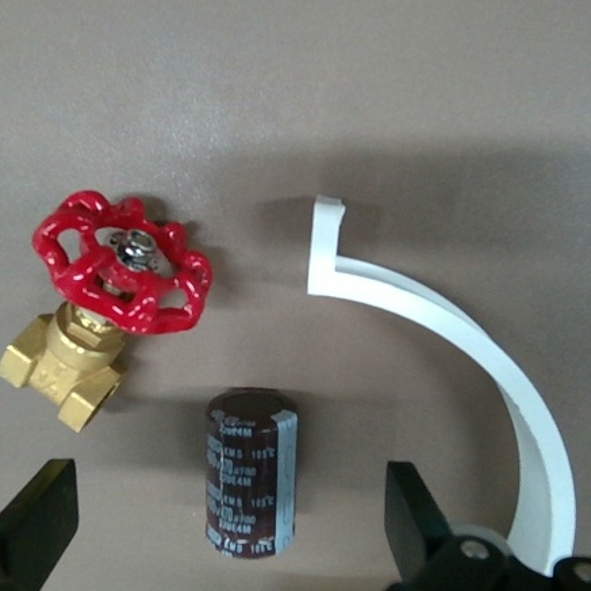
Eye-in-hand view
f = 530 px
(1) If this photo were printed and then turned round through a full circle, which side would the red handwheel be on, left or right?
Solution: Left
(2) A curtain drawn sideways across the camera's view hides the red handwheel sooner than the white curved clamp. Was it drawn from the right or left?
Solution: Left
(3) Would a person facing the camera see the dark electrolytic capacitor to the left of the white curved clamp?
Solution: No
